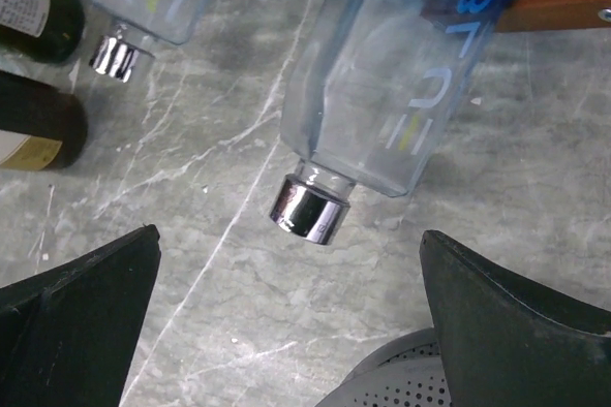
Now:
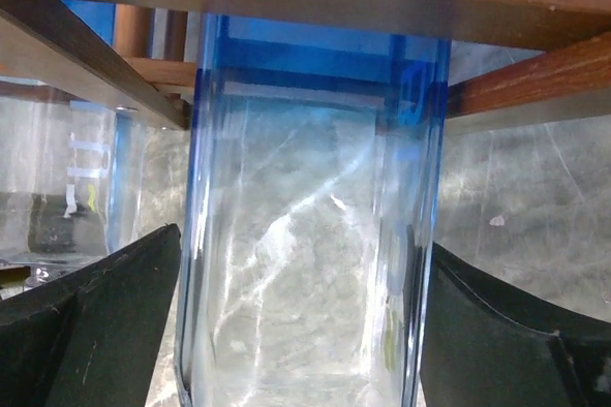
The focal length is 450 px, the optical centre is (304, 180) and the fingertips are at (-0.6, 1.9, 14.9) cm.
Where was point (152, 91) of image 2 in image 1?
out of view
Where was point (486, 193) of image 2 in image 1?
[475, 82]
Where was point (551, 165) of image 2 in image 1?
[521, 75]
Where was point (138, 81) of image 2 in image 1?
out of view
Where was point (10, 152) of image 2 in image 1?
out of view
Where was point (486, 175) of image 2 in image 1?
[479, 70]
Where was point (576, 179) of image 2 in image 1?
[532, 87]
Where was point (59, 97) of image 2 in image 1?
out of view
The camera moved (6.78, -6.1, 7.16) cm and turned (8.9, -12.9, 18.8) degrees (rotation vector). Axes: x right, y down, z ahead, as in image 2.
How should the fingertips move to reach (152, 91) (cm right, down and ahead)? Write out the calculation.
Same point in image 1: out of view, so can't triangulate
Depth: about 16.3 cm
Right of the camera = (x - centre x) * depth / focal length = (152 - 304) * 16.3 / 450 = -5.5 cm
Down from the camera = (y - centre y) * depth / focal length = (91 - 180) * 16.3 / 450 = -3.2 cm
From the fingertips = (right, down, depth) - fingertips = (-5.5, -3.2, 16.3) - (-0.6, 1.9, 14.9) = (-4.9, -5.1, 1.4) cm
Between the fingers? no
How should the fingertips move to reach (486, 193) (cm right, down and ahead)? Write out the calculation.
Same point in image 1: (475, 82)
Lens distortion: small
Without the rotation = (475, 82) rotated by (-8.9, 12.9, -18.8) degrees = (559, 75)
Parallax in y = 75 - 193 = -118 px
Pixels from centre = 75 - 180 = -105 px
Depth = (focal length * move down - pixels from centre * move ahead) / parallax = (450 * (-6.1) - (-105) * 7.16) / (-118) = (-2745 - (-751.8)) / (-118) = -1993.2 / (-118) = 16.9 cm
Right of the camera = (x - centre x) * depth / focal length = (486 - 304) * 16.9 / 450 = 6.8 cm
Down from the camera = (y - centre y) * depth / focal length = (193 - 180) * 16.9 / 450 = 0.5 cm
From the fingertips = (right, down, depth) - fingertips = (6.8, 0.5, 16.9) - (-0.6, 1.9, 14.9) = (7.4, -1.4, 2.0) cm
Between the fingers? no
